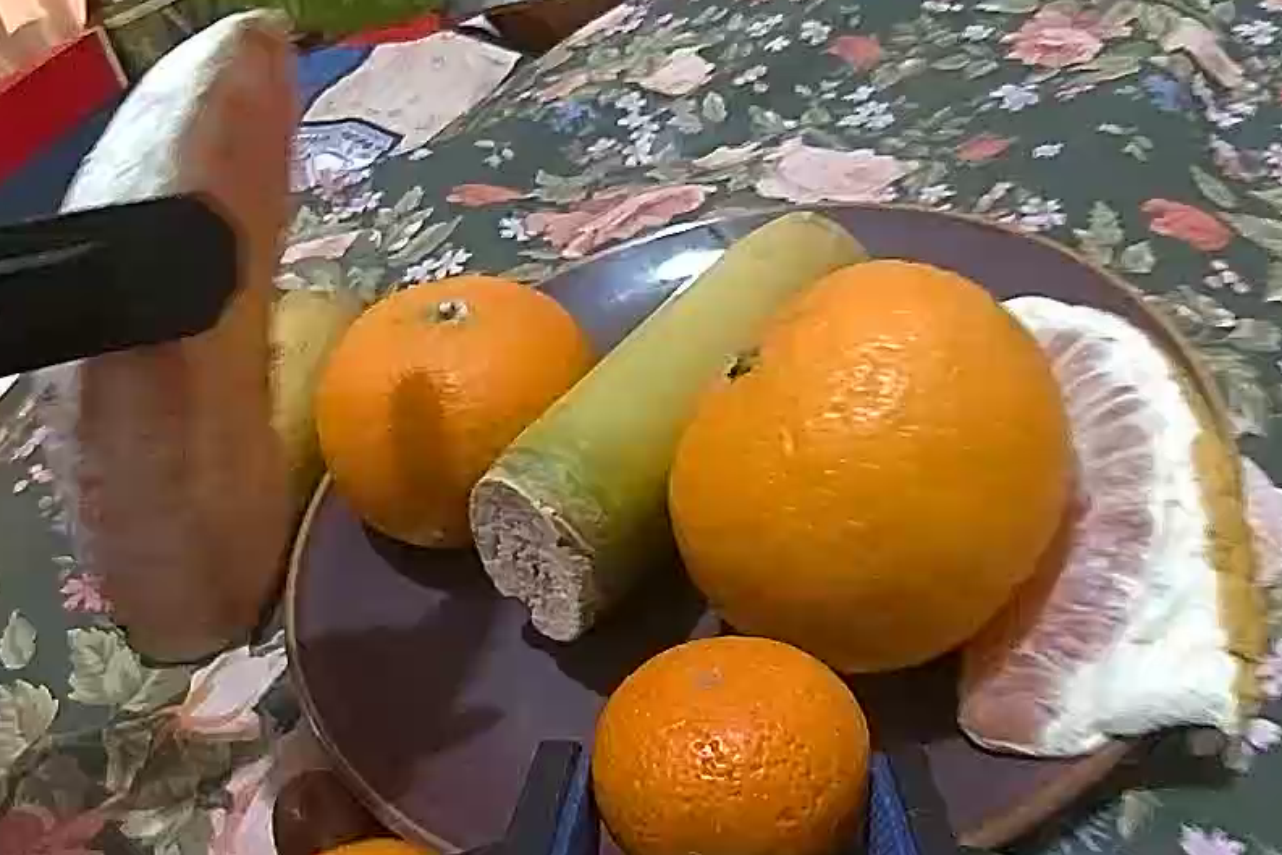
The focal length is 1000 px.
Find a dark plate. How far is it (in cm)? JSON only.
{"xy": [430, 690], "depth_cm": 18.7}
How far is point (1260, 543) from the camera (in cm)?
17.3
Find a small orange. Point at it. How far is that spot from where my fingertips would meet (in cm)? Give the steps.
Where the fingertips would meet: at (727, 811), depth ≈ 12.9 cm
Small orange: at (448, 369), depth ≈ 19.1 cm
Ahead = object depth - fingertip depth = 19.1 - 12.9 = 6.2 cm
Right of the fingertips ≈ -5.4 cm
Down from the fingertips ≈ -6.9 cm
Straight-line distance = sqrt(ahead^2 + right^2 + down^2) = sqrt(6.2^2 + (-5.4)^2 + (-6.9)^2) = 10.7 cm
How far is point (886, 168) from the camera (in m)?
0.33
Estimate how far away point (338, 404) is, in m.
0.20
